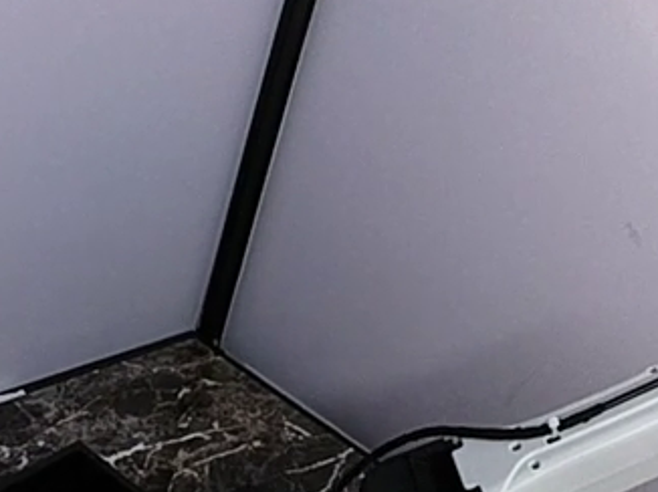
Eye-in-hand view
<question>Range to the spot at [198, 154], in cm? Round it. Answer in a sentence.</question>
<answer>The range from the camera to the spot at [198, 154] is 90 cm.</answer>
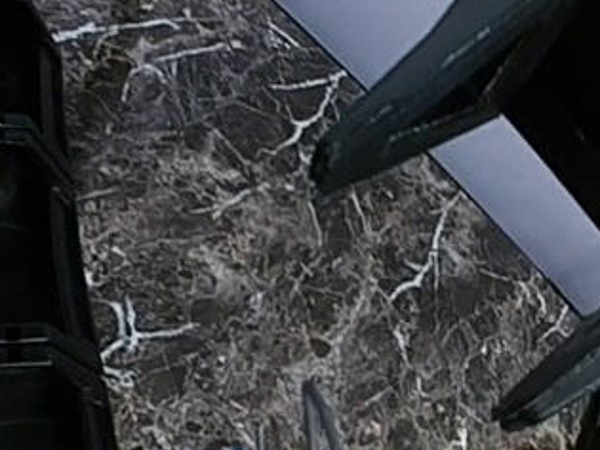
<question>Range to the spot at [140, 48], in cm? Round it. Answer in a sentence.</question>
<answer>The range from the camera to the spot at [140, 48] is 53 cm.</answer>
